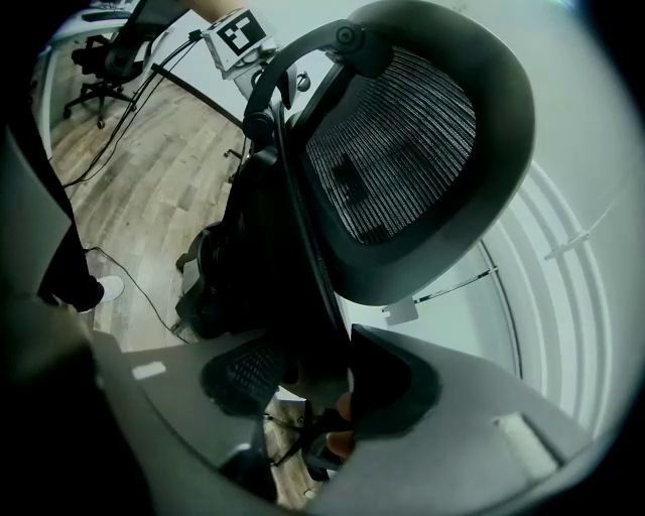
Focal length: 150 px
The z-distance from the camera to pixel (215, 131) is 134.8 centimeters.
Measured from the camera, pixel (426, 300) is 115.4 centimeters away.
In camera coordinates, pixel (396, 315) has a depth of 101.9 centimeters.
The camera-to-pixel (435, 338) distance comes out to 100.5 centimeters.
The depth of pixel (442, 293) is 108.7 centimeters.
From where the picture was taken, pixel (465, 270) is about 101.9 centimeters away.
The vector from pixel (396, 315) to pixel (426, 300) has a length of 39.2 centimeters.
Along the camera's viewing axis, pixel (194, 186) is 98.5 centimeters out.
